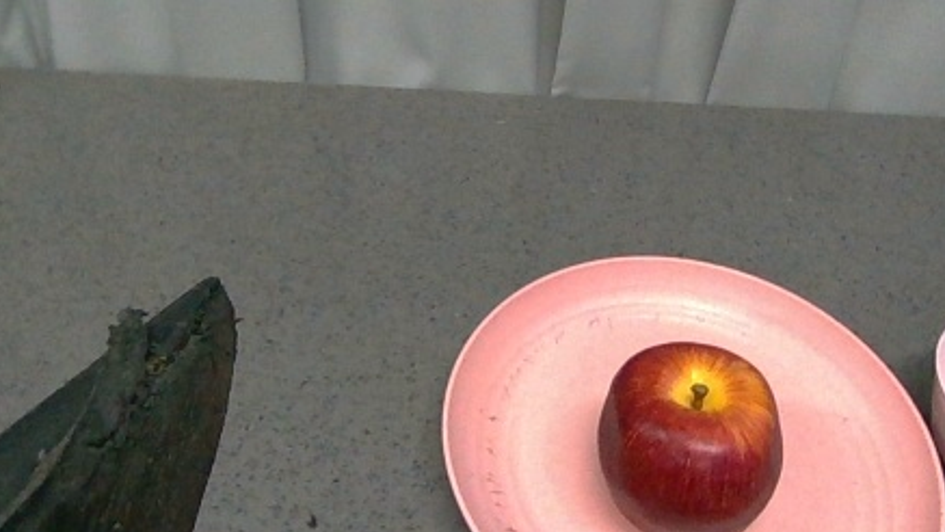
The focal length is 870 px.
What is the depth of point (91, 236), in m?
0.539
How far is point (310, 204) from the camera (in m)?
0.575
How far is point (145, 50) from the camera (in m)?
0.703
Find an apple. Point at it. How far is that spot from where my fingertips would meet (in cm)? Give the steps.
Where the fingertips would meet: pixel (592, 306), depth ≈ 10.2 cm
Apple: pixel (690, 450), depth ≈ 33.7 cm
Forward = object depth − fingertip depth = 33.7 − 10.2 = 23.5 cm
Right of the fingertips ≈ 6.3 cm
Down from the fingertips ≈ 10.0 cm
Distance = √(forward² + right² + down²) = √(23.5² + 6.3² + 10.0²) = 26.3 cm
